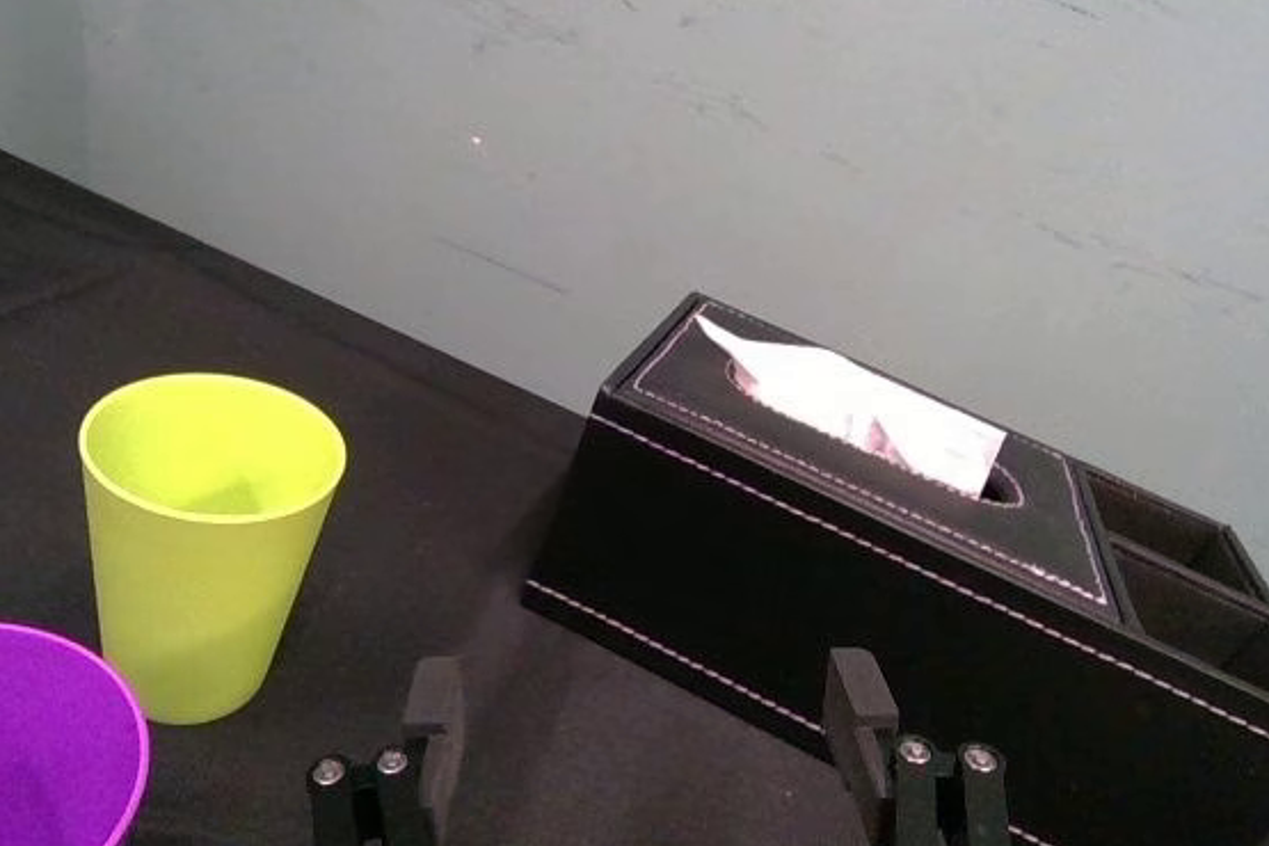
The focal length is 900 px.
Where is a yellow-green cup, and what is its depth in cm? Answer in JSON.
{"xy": [211, 540], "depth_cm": 20.6}
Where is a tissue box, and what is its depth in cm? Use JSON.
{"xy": [920, 609], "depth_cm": 27.8}
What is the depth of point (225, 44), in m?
0.755
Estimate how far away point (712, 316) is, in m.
0.379
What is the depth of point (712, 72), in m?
0.632
